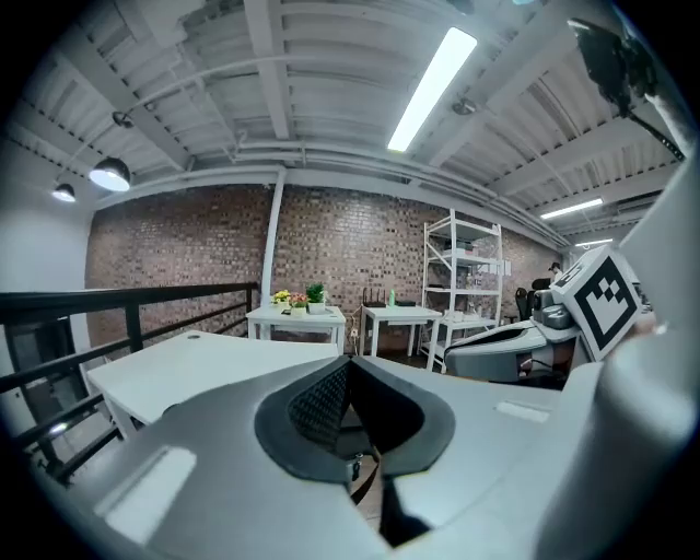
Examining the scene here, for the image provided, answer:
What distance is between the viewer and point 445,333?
2395 millimetres

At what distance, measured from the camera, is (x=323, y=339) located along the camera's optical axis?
2082mm

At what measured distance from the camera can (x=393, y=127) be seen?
1576 mm

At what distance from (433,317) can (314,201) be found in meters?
2.08

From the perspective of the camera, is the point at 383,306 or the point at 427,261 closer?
the point at 383,306

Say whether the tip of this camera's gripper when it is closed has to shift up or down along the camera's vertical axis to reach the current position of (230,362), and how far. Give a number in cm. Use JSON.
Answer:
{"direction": "down", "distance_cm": 25.4}

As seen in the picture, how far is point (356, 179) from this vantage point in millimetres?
2193

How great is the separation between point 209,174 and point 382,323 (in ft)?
10.77

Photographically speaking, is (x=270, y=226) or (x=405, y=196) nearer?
(x=270, y=226)

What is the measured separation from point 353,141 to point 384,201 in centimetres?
95.4

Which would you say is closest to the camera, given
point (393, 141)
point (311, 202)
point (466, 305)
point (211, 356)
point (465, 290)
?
point (211, 356)

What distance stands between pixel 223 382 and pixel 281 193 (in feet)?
7.06

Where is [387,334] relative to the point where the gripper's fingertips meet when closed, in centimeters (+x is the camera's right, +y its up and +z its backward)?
(51.5, -75.3, -210.5)

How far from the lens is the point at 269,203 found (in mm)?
2014

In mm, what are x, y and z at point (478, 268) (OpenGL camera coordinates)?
(2282, 147, -2516)

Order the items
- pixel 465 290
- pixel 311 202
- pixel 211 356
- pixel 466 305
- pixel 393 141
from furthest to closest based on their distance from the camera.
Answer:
1. pixel 466 305
2. pixel 311 202
3. pixel 465 290
4. pixel 393 141
5. pixel 211 356

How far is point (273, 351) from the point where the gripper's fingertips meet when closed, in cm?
67.1

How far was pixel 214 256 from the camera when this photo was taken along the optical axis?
6.152ft

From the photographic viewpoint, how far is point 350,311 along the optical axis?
7.048 ft

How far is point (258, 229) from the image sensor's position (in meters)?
1.98

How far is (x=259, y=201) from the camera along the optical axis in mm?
1991

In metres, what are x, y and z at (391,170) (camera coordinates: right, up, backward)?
(0.549, 1.446, -1.978)

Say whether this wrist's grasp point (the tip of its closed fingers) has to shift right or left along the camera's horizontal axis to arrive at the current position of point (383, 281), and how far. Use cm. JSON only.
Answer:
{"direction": "right", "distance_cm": 44.2}

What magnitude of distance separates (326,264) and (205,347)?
5.501 feet

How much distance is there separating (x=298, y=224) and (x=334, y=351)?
1823mm

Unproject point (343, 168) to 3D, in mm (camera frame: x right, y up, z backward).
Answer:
(-92, 1559, -2140)

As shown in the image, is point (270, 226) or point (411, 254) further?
point (411, 254)
